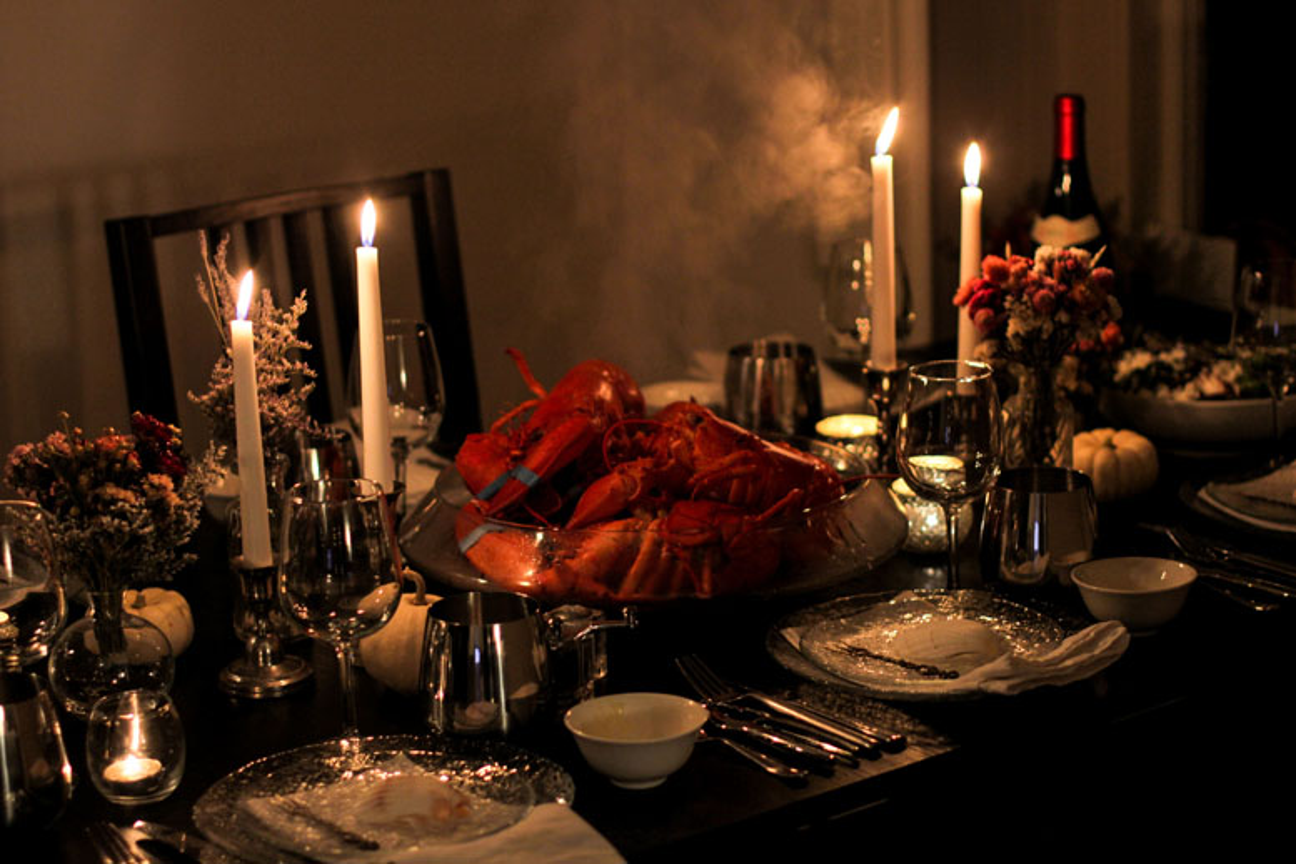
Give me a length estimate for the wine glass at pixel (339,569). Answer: 0.21 meters end to end.
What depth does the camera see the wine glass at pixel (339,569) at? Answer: It's about 1.65 meters away.
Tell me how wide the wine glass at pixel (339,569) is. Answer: I'd say 0.09 meters.
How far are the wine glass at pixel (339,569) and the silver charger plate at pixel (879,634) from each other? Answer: It's about 0.46 meters.
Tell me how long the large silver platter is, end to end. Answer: About 0.44 meters.
